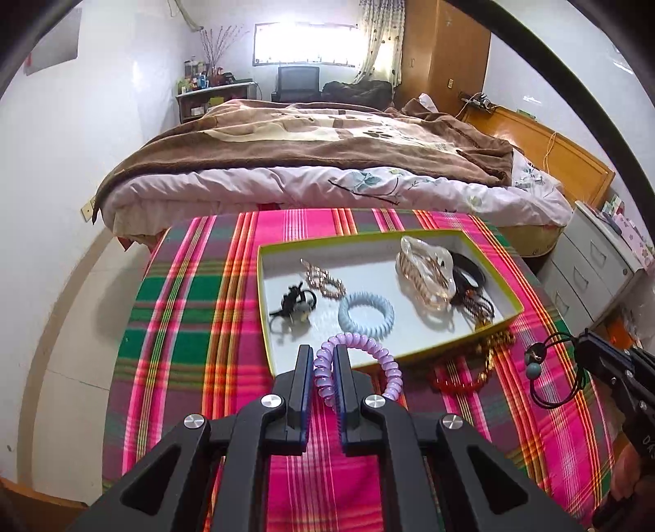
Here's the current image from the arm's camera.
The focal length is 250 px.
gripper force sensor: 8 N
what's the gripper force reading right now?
8 N
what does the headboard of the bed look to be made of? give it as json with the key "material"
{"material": "wood"}
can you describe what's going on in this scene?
a gripper is reaching over a table with a bright checked cloth, where a shallow box holds several hair ties and bracelet-like things. behind it is a bedroom with a large bed, a white set of drawers and a window at the back.
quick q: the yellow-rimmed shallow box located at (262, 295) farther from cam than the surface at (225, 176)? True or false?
False
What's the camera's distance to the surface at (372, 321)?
0.245 m
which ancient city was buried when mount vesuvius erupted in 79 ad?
pompeii was buried by that eruption, along with nearby towns like herculaneum.
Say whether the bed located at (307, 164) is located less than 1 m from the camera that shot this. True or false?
True
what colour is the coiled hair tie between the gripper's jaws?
it's a light purple.
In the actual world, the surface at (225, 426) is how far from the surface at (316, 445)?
0.123 m
